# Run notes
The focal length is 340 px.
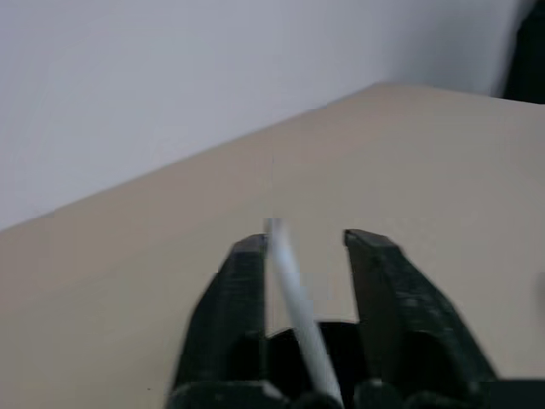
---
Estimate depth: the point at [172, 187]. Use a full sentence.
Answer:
In this image, the depth of the point at [172, 187] is roughly 461 mm.
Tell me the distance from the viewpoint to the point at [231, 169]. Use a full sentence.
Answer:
The point at [231, 169] is at a depth of 486 mm.
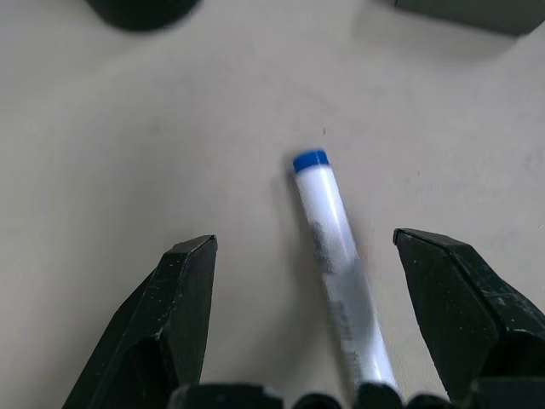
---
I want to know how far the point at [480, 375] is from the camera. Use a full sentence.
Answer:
The estimated depth of the point at [480, 375] from the camera is 63 mm.
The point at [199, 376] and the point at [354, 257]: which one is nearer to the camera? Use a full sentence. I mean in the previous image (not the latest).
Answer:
In the depth comparison of the point at [199, 376] and the point at [354, 257], the closer one is the point at [199, 376].
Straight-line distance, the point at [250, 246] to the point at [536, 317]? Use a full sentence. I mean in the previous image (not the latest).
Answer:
The point at [536, 317] lies at a distance from the point at [250, 246] of about 249 mm.
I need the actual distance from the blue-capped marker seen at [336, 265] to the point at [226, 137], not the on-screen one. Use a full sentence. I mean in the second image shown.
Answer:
Taking depth into account, the blue-capped marker seen at [336, 265] and the point at [226, 137] are 68 mm apart.
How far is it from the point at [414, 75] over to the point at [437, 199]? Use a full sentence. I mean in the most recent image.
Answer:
A string stretched from the point at [414, 75] to the point at [437, 199] would measure 54 mm.
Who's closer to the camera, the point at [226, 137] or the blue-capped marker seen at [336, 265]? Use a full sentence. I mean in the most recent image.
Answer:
Of the blue-capped marker seen at [336, 265] and the point at [226, 137], the one nearer the lens is the blue-capped marker seen at [336, 265].
